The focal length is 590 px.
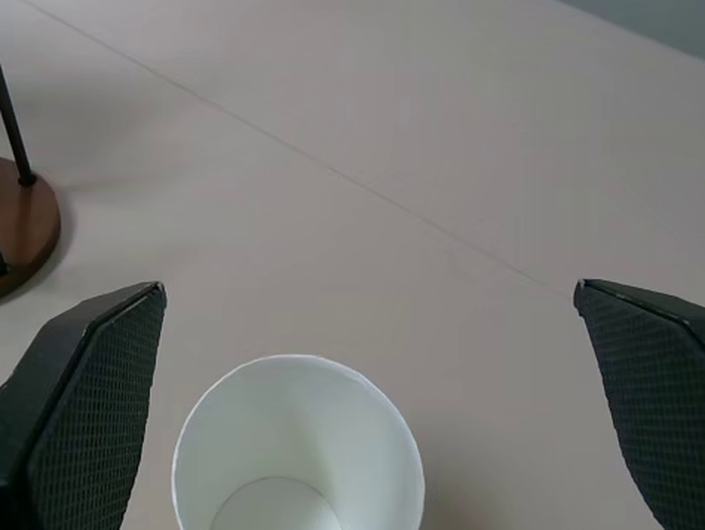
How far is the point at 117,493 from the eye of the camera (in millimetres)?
78

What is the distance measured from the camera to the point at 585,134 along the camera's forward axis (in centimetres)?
46.2

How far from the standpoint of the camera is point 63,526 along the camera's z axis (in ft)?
0.202

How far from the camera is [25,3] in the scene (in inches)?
17.23

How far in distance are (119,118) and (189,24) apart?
0.136 meters

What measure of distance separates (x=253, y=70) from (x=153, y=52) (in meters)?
0.077

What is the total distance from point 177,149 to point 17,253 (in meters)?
0.120

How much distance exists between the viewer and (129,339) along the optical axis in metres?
0.084

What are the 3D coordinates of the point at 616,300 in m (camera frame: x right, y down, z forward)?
(0.041, 0.005, 0.094)

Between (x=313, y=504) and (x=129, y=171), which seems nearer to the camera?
(x=313, y=504)

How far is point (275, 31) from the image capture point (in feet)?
1.557

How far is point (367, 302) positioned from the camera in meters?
0.313

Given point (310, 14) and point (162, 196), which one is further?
point (310, 14)

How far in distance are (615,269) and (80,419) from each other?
0.359 meters

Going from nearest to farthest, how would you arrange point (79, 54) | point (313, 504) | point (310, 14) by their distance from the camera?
1. point (313, 504)
2. point (79, 54)
3. point (310, 14)

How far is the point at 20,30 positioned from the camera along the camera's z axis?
413mm

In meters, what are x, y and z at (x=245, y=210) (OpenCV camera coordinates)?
(-0.062, -0.032, 0.338)

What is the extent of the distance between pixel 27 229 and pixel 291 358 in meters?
0.190

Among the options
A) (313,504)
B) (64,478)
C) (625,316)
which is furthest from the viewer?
(313,504)

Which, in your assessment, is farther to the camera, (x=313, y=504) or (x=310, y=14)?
(x=310, y=14)

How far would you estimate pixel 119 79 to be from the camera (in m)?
0.397

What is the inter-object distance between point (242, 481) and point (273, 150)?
0.711 ft

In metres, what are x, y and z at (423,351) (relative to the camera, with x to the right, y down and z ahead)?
(0.035, 0.043, 0.300)
